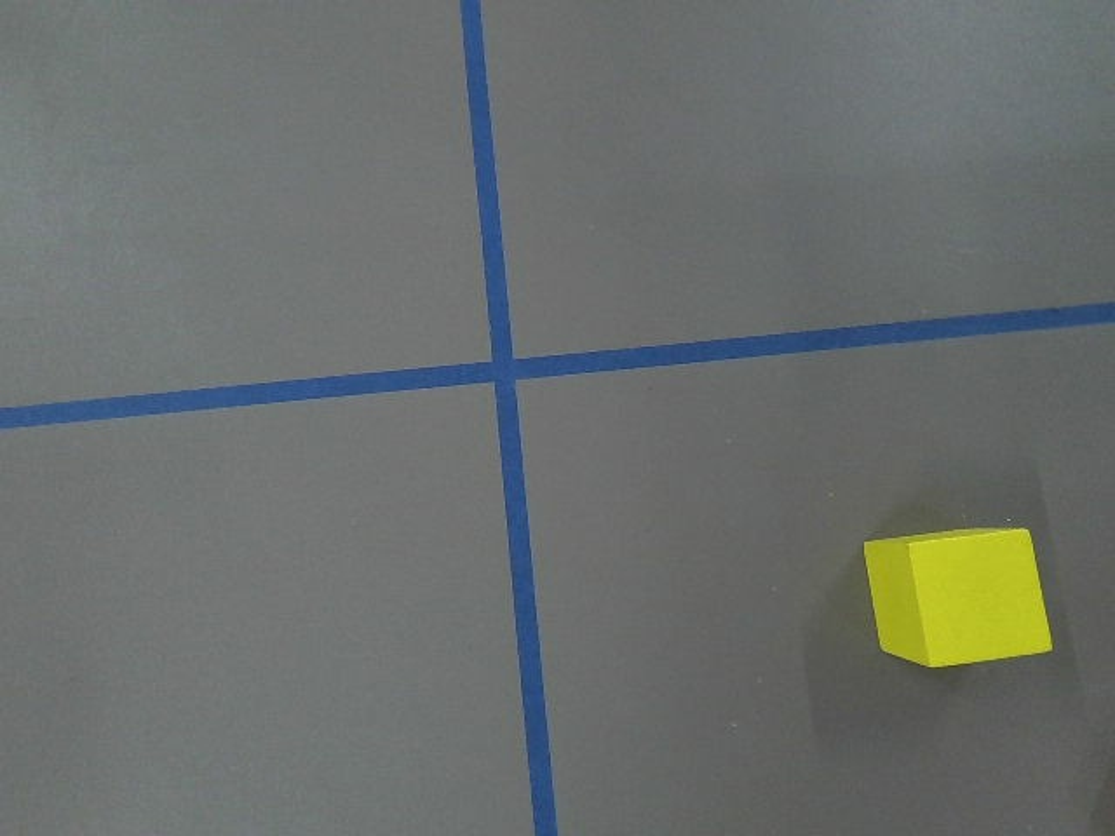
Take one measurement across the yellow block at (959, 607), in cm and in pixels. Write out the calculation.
True span ≈ 5.2 cm
Edge pixels: (949, 532), (967, 663)
Span in the image = √((967 - 949)² + (663 - 532)²) = 132 px
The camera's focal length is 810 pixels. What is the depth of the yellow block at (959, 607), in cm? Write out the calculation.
Depth = focal length × true span / span in the image = 810 × 5.2 / 132 = 31.9 cm
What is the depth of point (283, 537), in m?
0.375
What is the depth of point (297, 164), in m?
0.399
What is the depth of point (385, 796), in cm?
35.9
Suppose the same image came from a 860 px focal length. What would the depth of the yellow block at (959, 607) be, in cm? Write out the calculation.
Depth = focal length × true span / span in the image = 860 × 5.2 / 132 = 33.9 cm
